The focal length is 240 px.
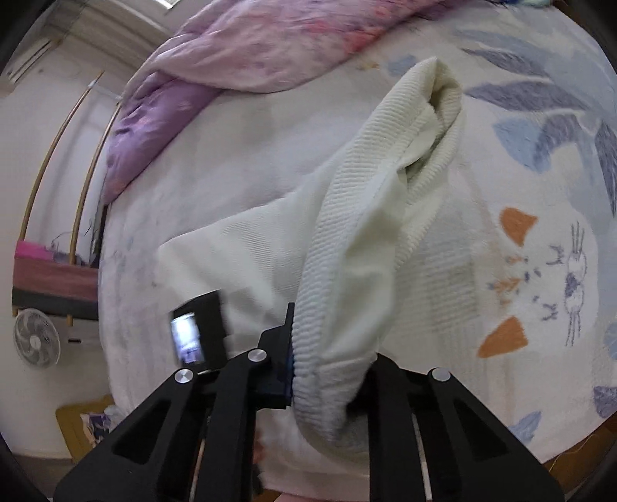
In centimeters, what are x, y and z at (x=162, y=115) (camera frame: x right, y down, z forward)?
(-38.8, -36.2, 47.0)

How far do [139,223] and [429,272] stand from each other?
72.9 centimetres

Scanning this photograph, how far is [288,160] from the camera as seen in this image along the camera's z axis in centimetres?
32.8

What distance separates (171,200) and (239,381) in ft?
1.770

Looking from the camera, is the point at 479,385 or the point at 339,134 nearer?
the point at 479,385

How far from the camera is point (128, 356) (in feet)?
1.672

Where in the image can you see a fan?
[37,344]

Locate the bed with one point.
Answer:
(540, 270)

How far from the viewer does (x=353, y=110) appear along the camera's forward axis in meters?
0.293

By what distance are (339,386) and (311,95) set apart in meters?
0.402

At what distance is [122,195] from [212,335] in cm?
87.7

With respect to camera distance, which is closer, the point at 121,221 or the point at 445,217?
the point at 445,217

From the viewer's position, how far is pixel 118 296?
594 millimetres

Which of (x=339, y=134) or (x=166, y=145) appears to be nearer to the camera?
(x=339, y=134)

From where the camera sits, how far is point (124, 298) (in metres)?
0.560

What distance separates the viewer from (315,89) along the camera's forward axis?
0.333 metres

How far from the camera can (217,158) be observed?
0.420 m

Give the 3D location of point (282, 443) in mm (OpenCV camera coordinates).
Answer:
(-34, 251, 235)

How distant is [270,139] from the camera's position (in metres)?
0.358
